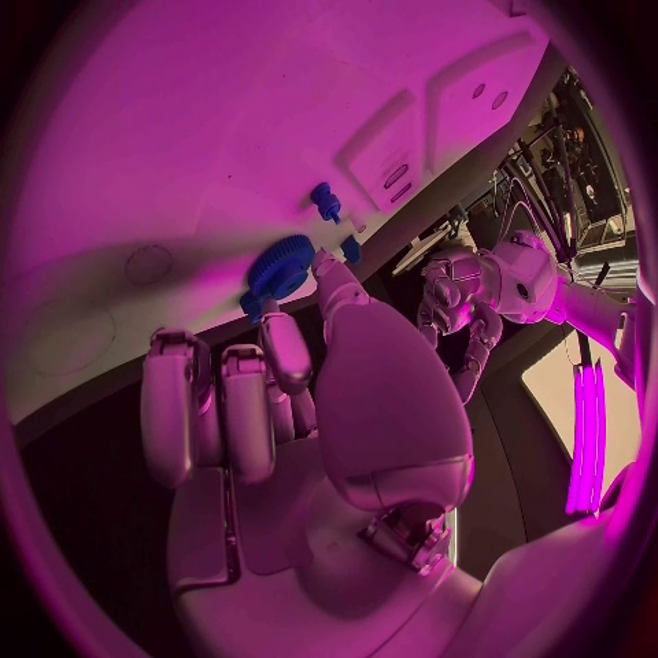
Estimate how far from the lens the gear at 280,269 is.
approximately 129 mm
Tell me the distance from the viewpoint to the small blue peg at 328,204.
approximately 99 mm
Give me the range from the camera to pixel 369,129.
approximately 74 mm
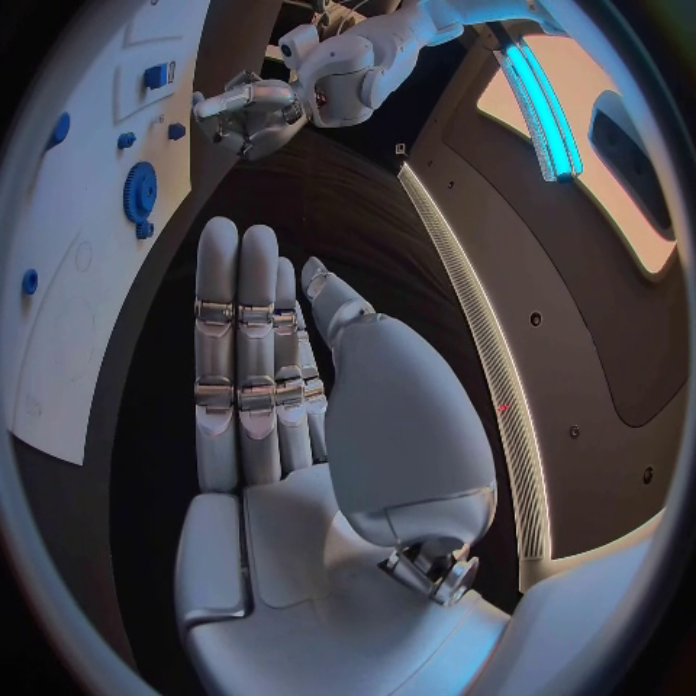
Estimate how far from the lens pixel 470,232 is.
approximately 1386 mm
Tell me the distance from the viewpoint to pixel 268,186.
approximately 1016 mm
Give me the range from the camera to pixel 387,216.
approximately 1505 mm
